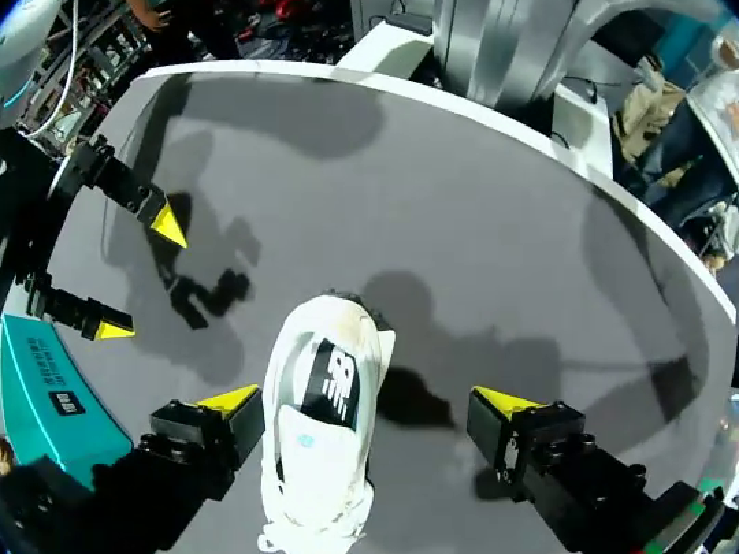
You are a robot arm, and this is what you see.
(1) I'd like the distance from the camera to point x=429, y=208.
(A) 20.1 centimeters
(B) 30.2 centimeters
Solution: (B) 30.2 centimeters
(2) As seen in the photo, which lies farther from the camera: point x=420, y=449 or point x=479, y=249?
(A) point x=479, y=249
(B) point x=420, y=449
Solution: (A) point x=479, y=249
(3) Compute the depth of point x=460, y=483 in camera coordinates.
(A) 23.6 centimeters
(B) 12.5 centimeters
Solution: (A) 23.6 centimeters
(4) Which has the larger distance to the camera, point x=162, y=116 or point x=470, y=344?
(A) point x=470, y=344
(B) point x=162, y=116
Solution: (B) point x=162, y=116
(5) In this picture, how far from the camera is point x=385, y=163?
(A) 31.8 centimeters
(B) 18.2 centimeters
(C) 10.4 centimeters
(D) 55.5 centimeters
Solution: (A) 31.8 centimeters
(6) I'd like to know the distance between point x=385, y=163 and point x=460, y=483.
(A) 73.6 centimeters
(B) 18.1 centimeters
(C) 36.5 centimeters
Solution: (C) 36.5 centimeters
(7) How far are point x=470, y=344 and point x=479, y=249 from each other?
(A) 9.9 centimeters
(B) 5.9 centimeters
Solution: (A) 9.9 centimeters
